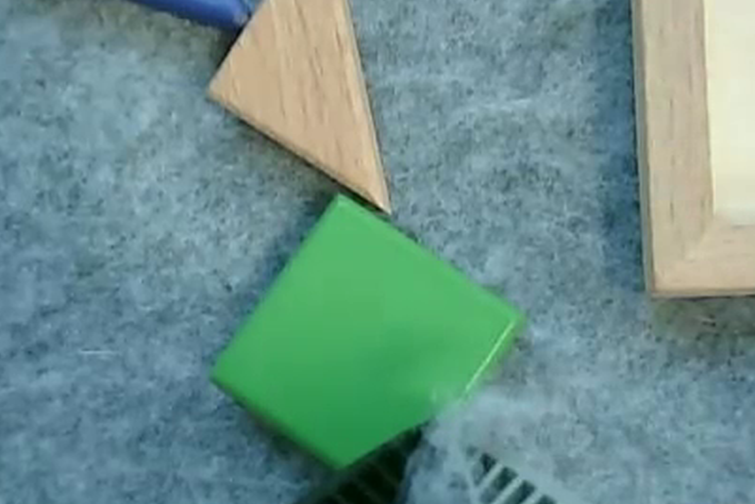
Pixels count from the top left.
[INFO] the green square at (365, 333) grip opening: 33 mm
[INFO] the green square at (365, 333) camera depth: 129 mm
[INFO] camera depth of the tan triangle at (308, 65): 134 mm
